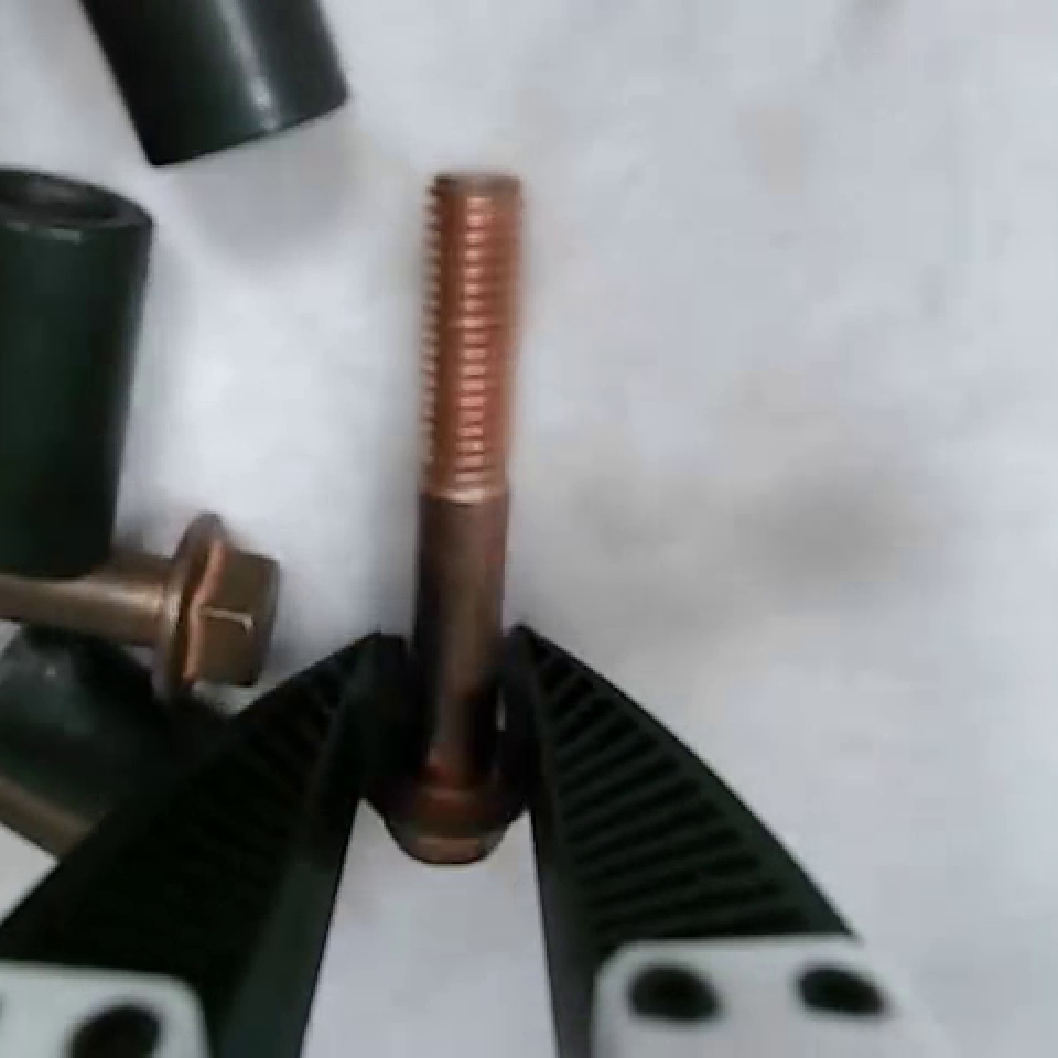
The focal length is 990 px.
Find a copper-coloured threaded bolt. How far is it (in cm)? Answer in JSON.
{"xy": [468, 375], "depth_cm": 10.8}
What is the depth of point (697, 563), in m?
0.123
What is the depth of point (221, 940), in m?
0.086
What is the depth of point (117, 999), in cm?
7.5
